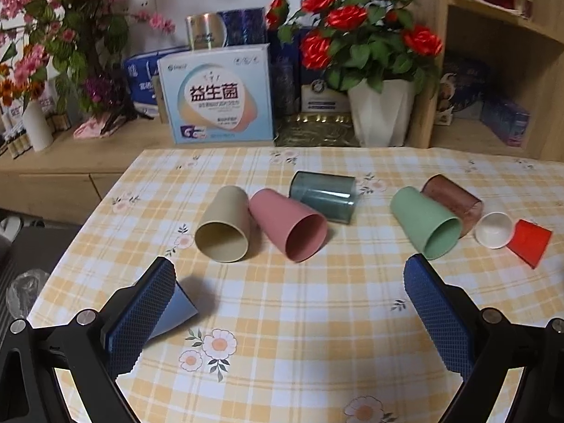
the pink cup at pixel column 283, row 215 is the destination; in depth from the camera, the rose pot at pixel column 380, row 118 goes closer
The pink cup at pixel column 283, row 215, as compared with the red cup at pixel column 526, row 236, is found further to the left in the image.
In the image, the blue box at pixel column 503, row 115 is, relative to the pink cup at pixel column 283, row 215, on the right.
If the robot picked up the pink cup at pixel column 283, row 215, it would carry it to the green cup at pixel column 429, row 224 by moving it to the right in the frame.
